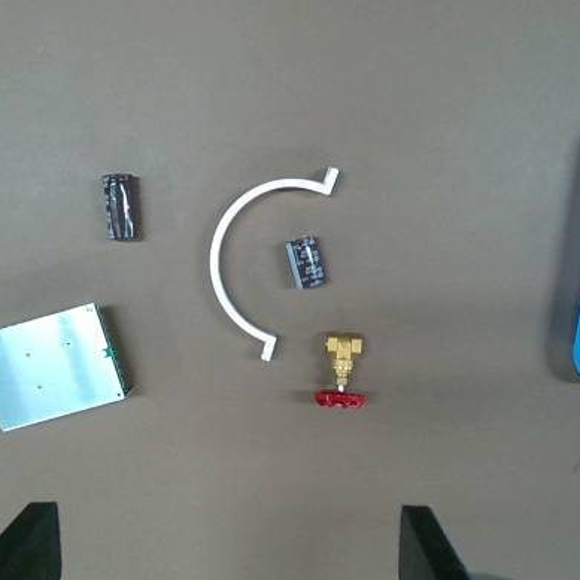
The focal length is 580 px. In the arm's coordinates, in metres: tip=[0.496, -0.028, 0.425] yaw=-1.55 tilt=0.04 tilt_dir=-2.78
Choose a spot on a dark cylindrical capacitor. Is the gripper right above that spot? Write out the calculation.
Dark cylindrical capacitor: pixel (120, 185)
Where the gripper would land: (250, 331)
Offset right in the picture: about -0.121 m
Offset up in the picture: about 0.143 m
Picture right, in the arm's axes = (cos(yaw), sin(yaw)) = (cos(-1.55), sin(-1.55)) = (0.021, -1.000)
Picture up, in the arm's axes = (-sin(yaw), cos(yaw)) = (1.000, 0.021)
Move = offset right * picture right + offset up * picture up = -0.121 * (0.021, -1.000) + 0.143 * (1.000, 0.021) = (0.140, 0.124) m
New position = tip + move = (0.496, -0.028) + (0.140, 0.124) = (0.636, 0.096) m
Length of the move = sqrt(0.140^2 + 0.124^2) = 0.187 m
Lined up (within 0.02 m)? 0.187 >= 0.02, so no
